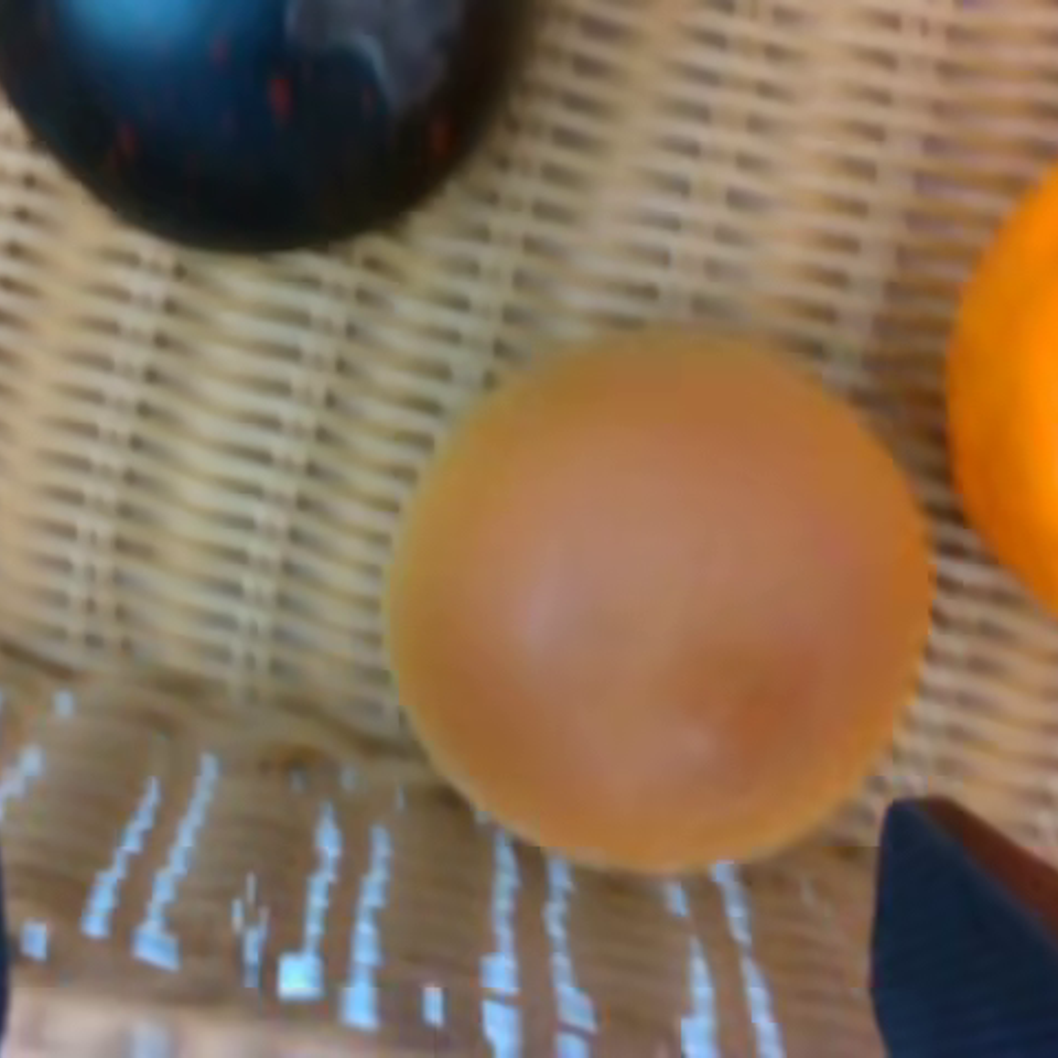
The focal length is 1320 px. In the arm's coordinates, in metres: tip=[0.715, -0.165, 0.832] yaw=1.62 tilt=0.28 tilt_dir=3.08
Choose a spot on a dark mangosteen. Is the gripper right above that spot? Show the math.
Dark mangosteen: pixel (247, 113)
Going straight down, the gripper lands at: (409, 679)
Gap right in the image ≈ -0.018 m
Gap up in the image ≈ 0.072 m
Image right, in the arm's axes = (cos(yaw), sin(yaw)) = (cos(1.62), sin(1.62)) = (-0.049, 0.999)
Image up, in the arm's axes = (-sin(yaw), cos(yaw)) = (-0.999, -0.049)
Move = gap right × image right + gap up × image up = -0.018 × (-0.049, 0.999) + 0.072 × (-0.999, -0.049) = (-0.071, -0.022) m
Target = tip + move = (0.715, -0.165) + (-0.071, -0.022) = (0.644, -0.187) m
Distance to move = √((-0.071)² + (-0.022)²) = 0.074 m
Lined up (within 0.02 m)? 0.074 ≥ 0.02, so no
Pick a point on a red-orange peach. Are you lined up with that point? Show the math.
Red-orange peach: pixel (664, 598)
Going straight down, the gripper lands at: (409, 679)
Gap right in the image ≈ 0.026 m
Gap up in the image ≈ 0.020 m
Image right, in the arm's axes = (cos(yaw), sin(yaw)) = (cos(1.62), sin(1.62)) = (-0.049, 0.999)
Image up, in the arm's axes = (-sin(yaw), cos(yaw)) = (-0.999, -0.049)
Move = gap right × image right + gap up × image up = 0.026 × (-0.049, 0.999) + 0.020 × (-0.999, -0.049) = (-0.021, 0.025) m
Target = tip + move = (0.715, -0.165) + (-0.021, 0.025) = (0.694, -0.140) m
Distance to move = √((-0.021)² + 0.025²) = 0.033 m
Lined up (within 0.02 m)? 0.033 ≥ 0.02, so no
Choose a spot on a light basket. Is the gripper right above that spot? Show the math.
Light basket: pixel (27, 441)
Going straight down, the gripper lands at: (409, 679)
Gap right in the image ≈ -0.056 m
Gap up in the image ≈ 0.036 m
Image right, in the arm's axes = (cos(yaw), sin(yaw)) = (cos(1.62), sin(1.62)) = (-0.049, 0.999)
Image up, in the arm's axes = (-sin(yaw), cos(yaw)) = (-0.999, -0.049)
Move = gap right × image right + gap up × image up = -0.056 × (-0.049, 0.999) + 0.036 × (-0.999, -0.049) = (-0.033, -0.058) m
Target = tip + move = (0.715, -0.165) + (-0.033, -0.058) = (0.682, -0.223) m
Distance to move = √((-0.033)² + (-0.058)²) = 0.067 m
Lined up (within 0.02 m)? 0.067 ≥ 0.02, so no
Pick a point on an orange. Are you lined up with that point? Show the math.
Orange: pixel (1039, 422)
Going straight down, the gripper lands at: (409, 679)
Gap right in the image ≈ 0.067 m
Gap up in the image ≈ 0.039 m
Image right, in the arm's axes = (cos(yaw), sin(yaw)) = (cos(1.62), sin(1.62)) = (-0.049, 0.999)
Image up, in the arm's axes = (-sin(yaw), cos(yaw)) = (-0.999, -0.049)
Move = gap right × image right + gap up × image up = 0.067 × (-0.049, 0.999) + 0.039 × (-0.999, -0.049) = (-0.042, 0.065) m
Target = tip + move = (0.715, -0.165) + (-0.042, 0.065) = (0.673, -0.100) m
Distance to move = √((-0.042)² + 0.065²) = 0.077 m
Lined up (within 0.02 m)? 0.077 ≥ 0.02, so no
